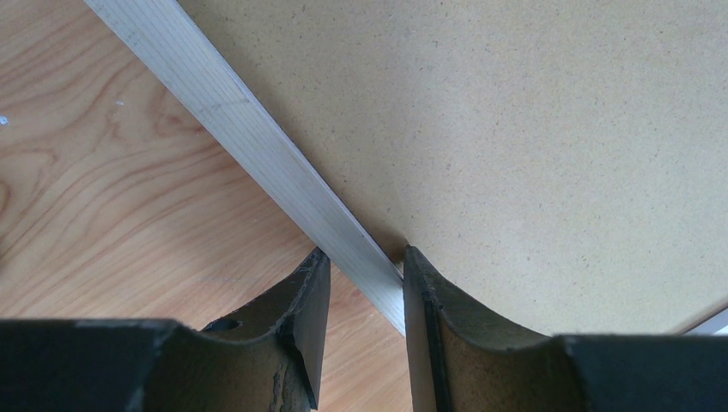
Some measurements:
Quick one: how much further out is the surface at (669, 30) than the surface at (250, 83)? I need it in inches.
0.8 inches.

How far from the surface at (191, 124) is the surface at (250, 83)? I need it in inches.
0.9 inches.

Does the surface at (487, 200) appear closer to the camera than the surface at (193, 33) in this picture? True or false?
False.

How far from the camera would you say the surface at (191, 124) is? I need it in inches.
4.7 inches.

